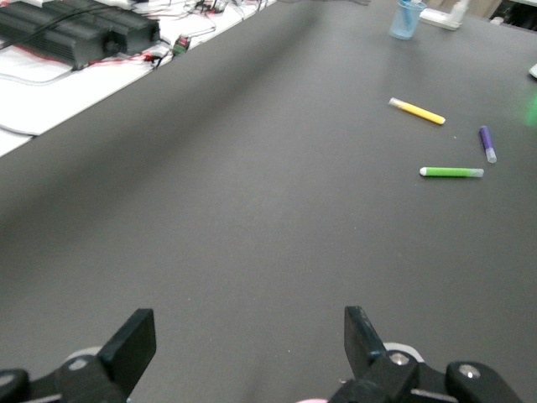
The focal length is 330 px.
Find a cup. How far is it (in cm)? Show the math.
Pixel: (411, 14)
Opposite edges: (395, 15), (417, 22)
Size in pixels = √((417 - 395)² + (22 - 15)²) = 23 px
Physical size ≈ 8.1 cm
Depth = focal length · physical size / size in pixels = 330 · 8.1 / 23 = 116.2 cm
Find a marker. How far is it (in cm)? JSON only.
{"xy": [396, 102], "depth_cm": 77.4}
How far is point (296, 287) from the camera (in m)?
0.403
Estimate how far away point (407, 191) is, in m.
0.563
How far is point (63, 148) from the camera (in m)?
0.512
